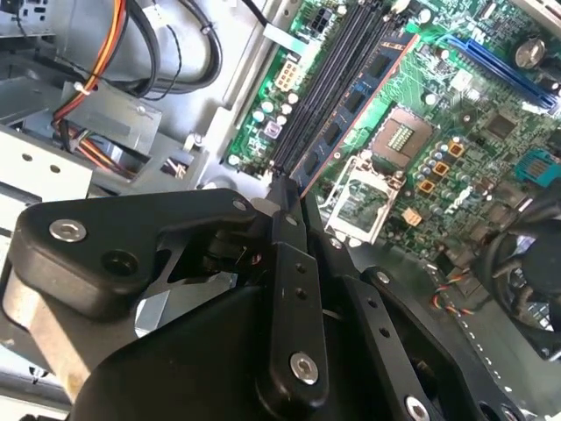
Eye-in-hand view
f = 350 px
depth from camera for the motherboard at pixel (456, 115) 10.8 in
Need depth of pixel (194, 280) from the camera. 4.1 in
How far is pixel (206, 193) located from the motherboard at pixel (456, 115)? 9.6 in
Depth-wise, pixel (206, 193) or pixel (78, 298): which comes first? pixel (78, 298)
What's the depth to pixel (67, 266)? 2.5 in
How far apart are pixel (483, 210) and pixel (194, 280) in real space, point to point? 11.9 in
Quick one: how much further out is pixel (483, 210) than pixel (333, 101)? 2.2 in
